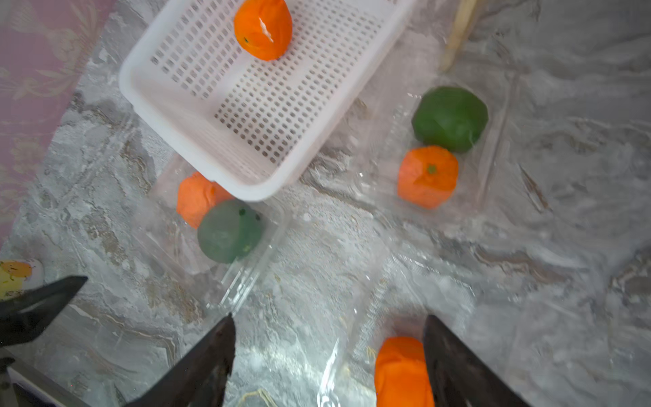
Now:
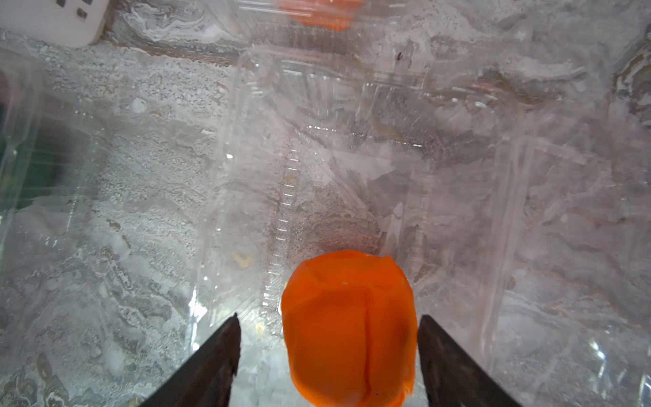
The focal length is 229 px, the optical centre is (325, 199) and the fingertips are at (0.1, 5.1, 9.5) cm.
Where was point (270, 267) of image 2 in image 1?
[360, 333]
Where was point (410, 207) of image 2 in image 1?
[457, 323]
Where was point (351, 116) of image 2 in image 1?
[427, 255]
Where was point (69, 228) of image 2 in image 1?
[254, 272]
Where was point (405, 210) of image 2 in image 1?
[453, 323]
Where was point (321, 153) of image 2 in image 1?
[404, 272]
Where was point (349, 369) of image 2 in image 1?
out of view
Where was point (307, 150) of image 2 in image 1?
[396, 267]
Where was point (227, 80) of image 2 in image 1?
[357, 215]
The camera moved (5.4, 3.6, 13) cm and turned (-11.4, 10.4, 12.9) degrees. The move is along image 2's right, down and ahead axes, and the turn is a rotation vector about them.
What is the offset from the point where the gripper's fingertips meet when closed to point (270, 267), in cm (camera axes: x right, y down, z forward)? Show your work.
Match in image 1: (360, 333)
Lens distortion: small
With the camera's turn undone = (360, 333) rotated by (11.4, -10.4, -12.9) degrees = (338, 271)
Disparity in x = 338 - 270 = 68 px
Pixels from centre = 338 - 325 = 13 px
Depth = (focal length × move right - pixels from centre × move ahead) / disparity = (229 × 5.4 - 13 × 13) / 68 = (1236.6 - 169) / 68 = 1067.6 / 68 = 15.7 cm
Right of the camera ≈ -3.8 cm
Down from the camera ≈ 4.4 cm
Offset = (right, down, depth) - fingertips = (-3.8, 4.4, 15.7) - (0.1, 5.1, 9.5) = (-3.9, -0.7, 6.2) cm
Between the fingers? no
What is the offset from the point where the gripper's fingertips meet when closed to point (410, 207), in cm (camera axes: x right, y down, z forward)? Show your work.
Match in image 1: (457, 323)
Lens distortion: small, but non-square pixels can throw off triangulation
Depth ≈ 15.5 cm
Right of the camera = (x - centre x) × depth / focal length = (410 - 325) × 15.5 / 229 = 5.8 cm
Down from the camera = (y - centre y) × depth / focal length = (207 - 199) × 15.5 / 229 = 0.5 cm
Offset = (right, down, depth) - fingertips = (5.8, 0.5, 15.5) - (0.1, 5.1, 9.5) = (5.7, -4.6, 6.0) cm
Between the fingers? no
